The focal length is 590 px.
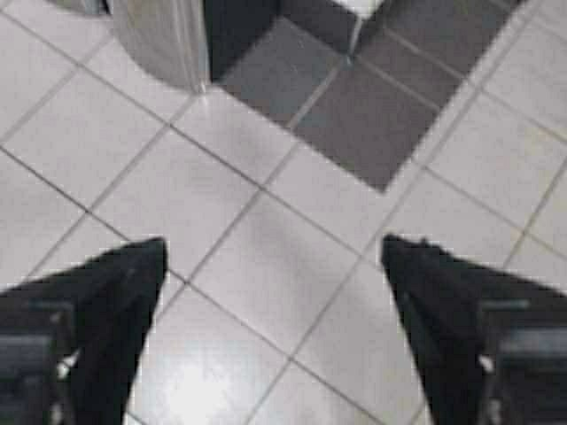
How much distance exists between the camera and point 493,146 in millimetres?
1417

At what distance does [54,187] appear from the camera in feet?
4.340

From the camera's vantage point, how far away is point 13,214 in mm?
1299

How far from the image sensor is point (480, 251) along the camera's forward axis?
1.334 meters

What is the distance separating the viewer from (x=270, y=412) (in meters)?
1.197

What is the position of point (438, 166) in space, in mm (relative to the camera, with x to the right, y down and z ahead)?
(370, -151, 1392)

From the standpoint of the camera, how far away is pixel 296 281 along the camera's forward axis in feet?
4.223

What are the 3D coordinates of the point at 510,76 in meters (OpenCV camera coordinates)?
(0.576, -0.388, 1.477)

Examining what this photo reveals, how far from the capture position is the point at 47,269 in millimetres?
1271

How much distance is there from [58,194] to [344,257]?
0.655 meters

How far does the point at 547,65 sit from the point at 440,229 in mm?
547

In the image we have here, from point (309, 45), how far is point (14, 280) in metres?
0.882

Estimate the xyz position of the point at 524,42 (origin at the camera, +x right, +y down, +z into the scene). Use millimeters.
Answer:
(624, -484, 1509)

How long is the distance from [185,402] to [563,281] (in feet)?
2.873

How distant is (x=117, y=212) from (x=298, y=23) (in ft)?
2.102

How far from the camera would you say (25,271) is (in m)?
1.264

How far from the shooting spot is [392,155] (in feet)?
4.569

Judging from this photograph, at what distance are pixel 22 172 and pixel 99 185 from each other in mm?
176
